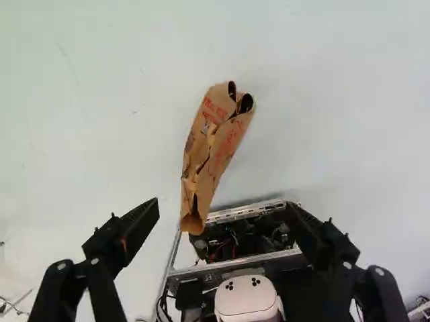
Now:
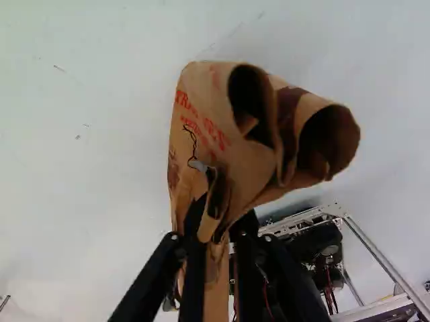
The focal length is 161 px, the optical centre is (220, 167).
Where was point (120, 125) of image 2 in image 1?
[163, 110]
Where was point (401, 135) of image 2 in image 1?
[342, 156]
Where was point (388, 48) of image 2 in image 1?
[329, 97]
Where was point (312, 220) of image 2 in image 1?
[276, 205]
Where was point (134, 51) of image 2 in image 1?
[186, 72]
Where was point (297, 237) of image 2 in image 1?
[263, 216]
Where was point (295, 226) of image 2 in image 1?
[264, 208]
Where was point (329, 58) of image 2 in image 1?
[293, 97]
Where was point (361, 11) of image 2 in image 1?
[312, 75]
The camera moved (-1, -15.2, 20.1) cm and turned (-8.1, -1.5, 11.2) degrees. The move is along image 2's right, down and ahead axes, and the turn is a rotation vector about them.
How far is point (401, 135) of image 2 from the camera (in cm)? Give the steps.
In image 1: (342, 156)
Lens distortion: too large to triangulate
Estimated depth ≈ 44.2 cm
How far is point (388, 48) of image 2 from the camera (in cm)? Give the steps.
In image 1: (329, 97)
Lens distortion: too large to triangulate
Estimated depth ≈ 32.2 cm
